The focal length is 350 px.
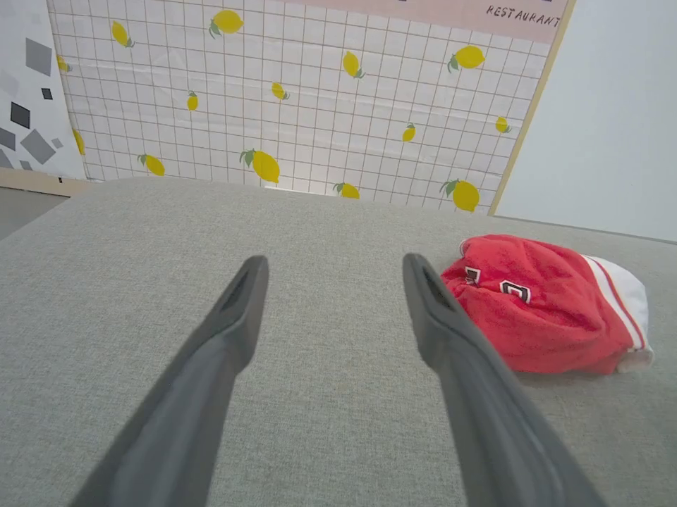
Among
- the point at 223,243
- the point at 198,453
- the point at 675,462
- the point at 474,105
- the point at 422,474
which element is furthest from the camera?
the point at 474,105

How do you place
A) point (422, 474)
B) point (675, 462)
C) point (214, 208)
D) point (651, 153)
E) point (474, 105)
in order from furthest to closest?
point (651, 153), point (474, 105), point (214, 208), point (675, 462), point (422, 474)

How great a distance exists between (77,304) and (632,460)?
41.1 cm

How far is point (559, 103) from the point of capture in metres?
1.034

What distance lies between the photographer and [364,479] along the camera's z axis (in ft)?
0.640

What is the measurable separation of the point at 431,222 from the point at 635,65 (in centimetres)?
100.7

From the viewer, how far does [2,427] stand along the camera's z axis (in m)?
0.184

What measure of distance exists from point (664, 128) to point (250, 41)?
4.143 feet

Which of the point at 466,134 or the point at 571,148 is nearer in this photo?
the point at 466,134

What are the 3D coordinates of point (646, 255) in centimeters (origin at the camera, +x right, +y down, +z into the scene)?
(42.7, 0.3, 48.1)

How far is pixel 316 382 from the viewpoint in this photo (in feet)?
0.772

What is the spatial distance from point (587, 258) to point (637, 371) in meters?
0.098

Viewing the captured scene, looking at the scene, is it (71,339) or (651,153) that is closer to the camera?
(71,339)

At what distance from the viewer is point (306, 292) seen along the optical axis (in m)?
0.302

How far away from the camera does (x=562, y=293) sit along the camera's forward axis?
262 millimetres

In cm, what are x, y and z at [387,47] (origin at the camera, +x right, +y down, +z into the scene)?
(12.0, -50.7, 82.5)

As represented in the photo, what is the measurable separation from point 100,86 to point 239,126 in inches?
15.63

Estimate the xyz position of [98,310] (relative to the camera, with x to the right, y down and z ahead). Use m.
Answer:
(-0.188, 0.045, 0.259)

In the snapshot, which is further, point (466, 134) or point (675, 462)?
point (466, 134)

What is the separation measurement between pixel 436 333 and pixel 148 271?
11.55 inches

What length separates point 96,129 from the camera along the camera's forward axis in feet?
3.137

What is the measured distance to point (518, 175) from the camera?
1.162 meters

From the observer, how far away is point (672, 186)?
115.5 centimetres
